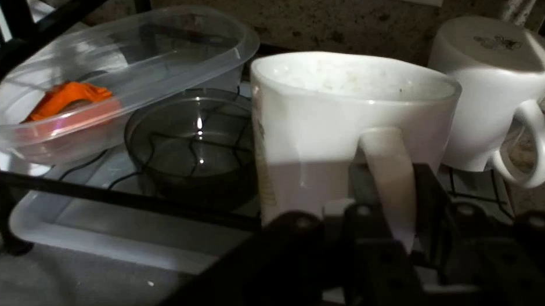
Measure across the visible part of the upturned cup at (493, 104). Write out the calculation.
Physical size ~ 12.4 cm
Edge pixels: (491, 166), (497, 20)
Size in pixels = sqrt((497 - 491)**2 + (166 - 20)**2) = 146 px
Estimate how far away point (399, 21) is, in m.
0.436
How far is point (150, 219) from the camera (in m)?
0.310
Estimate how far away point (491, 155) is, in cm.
35.2
